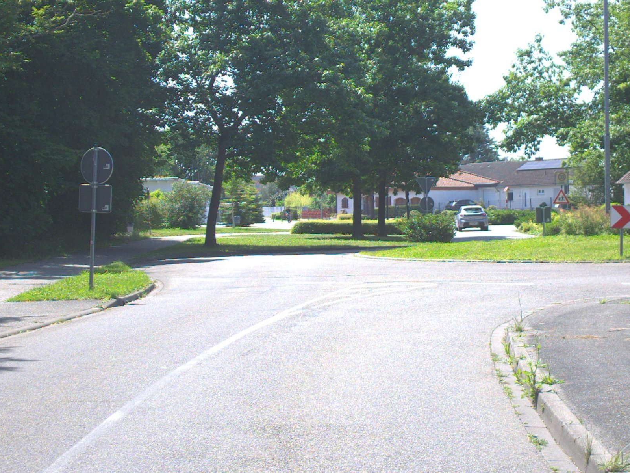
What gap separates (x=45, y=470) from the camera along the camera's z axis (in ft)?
25.9

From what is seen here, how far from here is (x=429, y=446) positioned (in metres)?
8.67

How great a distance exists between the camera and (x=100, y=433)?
30.1 feet

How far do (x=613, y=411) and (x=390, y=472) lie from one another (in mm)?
2348

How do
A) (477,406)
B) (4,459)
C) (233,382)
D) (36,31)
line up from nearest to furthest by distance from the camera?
(4,459) < (477,406) < (233,382) < (36,31)

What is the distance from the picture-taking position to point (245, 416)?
9879 mm

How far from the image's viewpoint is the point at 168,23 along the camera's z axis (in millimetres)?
39392

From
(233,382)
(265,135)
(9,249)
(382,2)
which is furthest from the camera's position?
(382,2)

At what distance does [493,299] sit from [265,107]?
852 inches

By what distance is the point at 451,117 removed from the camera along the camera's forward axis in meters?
57.7

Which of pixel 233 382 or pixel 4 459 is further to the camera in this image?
pixel 233 382

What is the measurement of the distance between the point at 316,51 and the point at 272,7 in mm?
1934

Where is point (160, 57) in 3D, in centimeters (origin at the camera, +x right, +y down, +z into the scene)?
(-457, -524, 3983)

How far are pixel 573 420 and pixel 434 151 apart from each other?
161ft

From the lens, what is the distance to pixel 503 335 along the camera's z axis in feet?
52.5

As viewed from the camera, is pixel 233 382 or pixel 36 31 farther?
pixel 36 31

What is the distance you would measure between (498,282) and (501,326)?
8032mm

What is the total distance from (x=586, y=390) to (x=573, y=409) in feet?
3.51

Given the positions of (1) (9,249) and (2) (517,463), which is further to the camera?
(1) (9,249)

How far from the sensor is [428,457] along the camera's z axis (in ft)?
27.4

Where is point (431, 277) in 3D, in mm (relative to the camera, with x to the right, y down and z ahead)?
(2356, 815, 27275)

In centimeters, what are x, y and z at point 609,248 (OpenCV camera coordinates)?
(713, 30, 3269)

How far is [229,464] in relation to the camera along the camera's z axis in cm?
802
